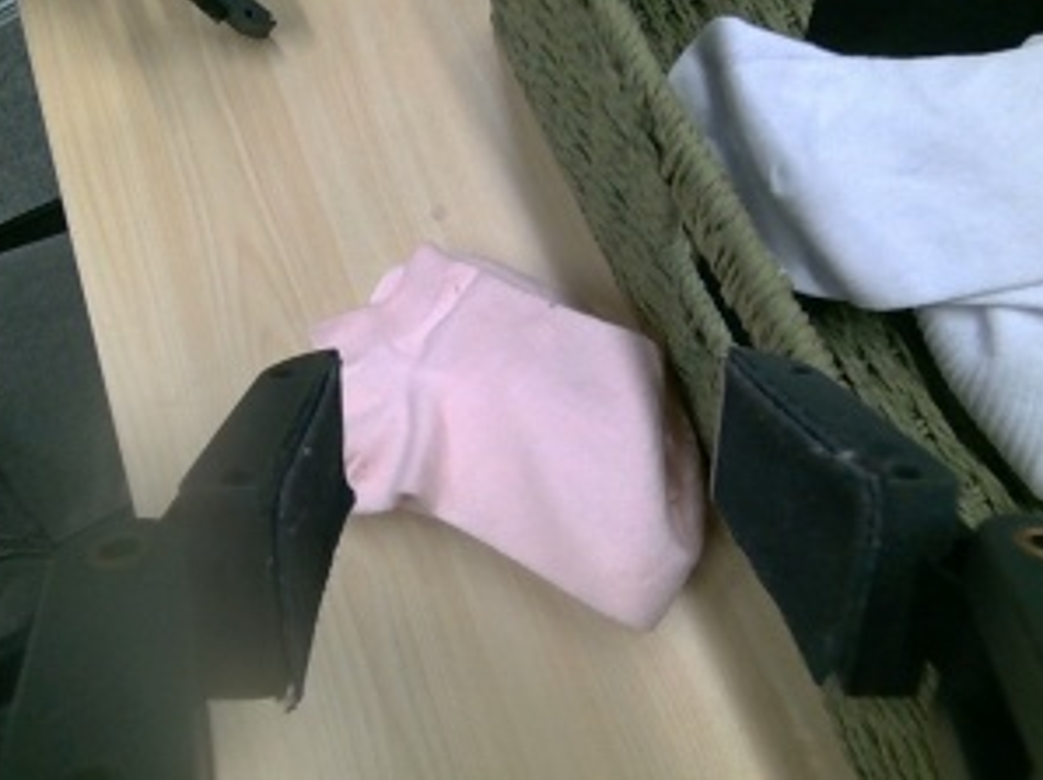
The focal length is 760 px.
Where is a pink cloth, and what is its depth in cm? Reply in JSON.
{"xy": [519, 435], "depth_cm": 23.9}
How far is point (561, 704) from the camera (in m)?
0.246
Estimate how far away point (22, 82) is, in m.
1.217
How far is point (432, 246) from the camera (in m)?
0.270
